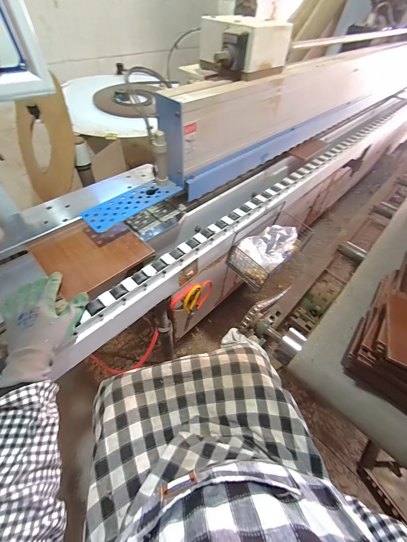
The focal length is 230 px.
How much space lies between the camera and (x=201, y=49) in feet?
1.91

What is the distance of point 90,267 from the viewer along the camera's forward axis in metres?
0.47

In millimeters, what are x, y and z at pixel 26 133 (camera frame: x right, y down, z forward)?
(-798, -621, 1047)

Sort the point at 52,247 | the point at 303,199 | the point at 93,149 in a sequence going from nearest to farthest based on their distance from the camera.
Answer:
the point at 52,247 < the point at 93,149 < the point at 303,199

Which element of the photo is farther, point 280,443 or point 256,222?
point 256,222

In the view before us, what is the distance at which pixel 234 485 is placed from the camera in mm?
238

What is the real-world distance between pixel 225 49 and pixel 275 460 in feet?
2.75

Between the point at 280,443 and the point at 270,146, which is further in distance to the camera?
the point at 270,146

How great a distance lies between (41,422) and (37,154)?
3.835 feet

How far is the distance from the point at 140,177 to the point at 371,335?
710mm

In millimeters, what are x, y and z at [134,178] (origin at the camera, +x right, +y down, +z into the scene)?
(-195, -259, 652)

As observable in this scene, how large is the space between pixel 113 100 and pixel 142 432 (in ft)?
4.30

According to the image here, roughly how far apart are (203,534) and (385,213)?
55.04 inches

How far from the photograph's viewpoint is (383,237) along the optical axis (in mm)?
927

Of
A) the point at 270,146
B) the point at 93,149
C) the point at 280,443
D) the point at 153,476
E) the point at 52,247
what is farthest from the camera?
the point at 93,149

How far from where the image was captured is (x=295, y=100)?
0.68 m

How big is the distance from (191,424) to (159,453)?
8.5 cm

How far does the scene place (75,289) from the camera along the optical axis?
1.420ft

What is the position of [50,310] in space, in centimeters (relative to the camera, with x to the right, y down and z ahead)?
(-24.8, 6.3, 37.5)

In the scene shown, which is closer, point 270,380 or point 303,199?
point 270,380

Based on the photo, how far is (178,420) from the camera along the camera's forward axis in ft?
1.73

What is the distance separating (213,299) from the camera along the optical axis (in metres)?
1.30

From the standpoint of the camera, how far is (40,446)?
11.19 inches
